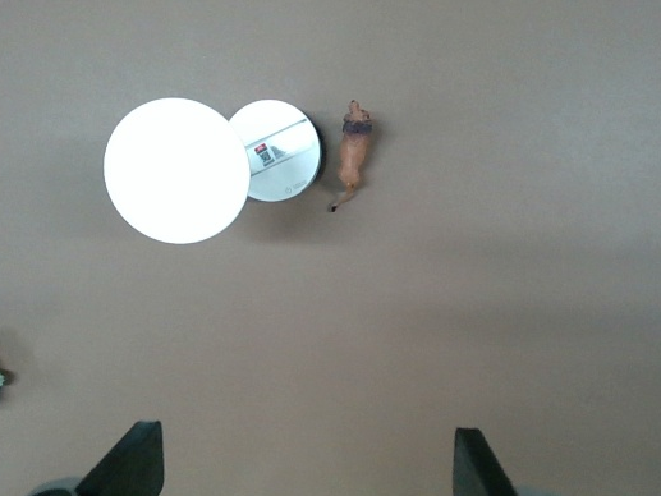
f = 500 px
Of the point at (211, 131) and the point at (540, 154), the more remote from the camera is the point at (540, 154).
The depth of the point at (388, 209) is 625 millimetres.
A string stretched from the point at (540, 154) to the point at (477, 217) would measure 108 millimetres.
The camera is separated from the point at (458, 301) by 637 millimetres.
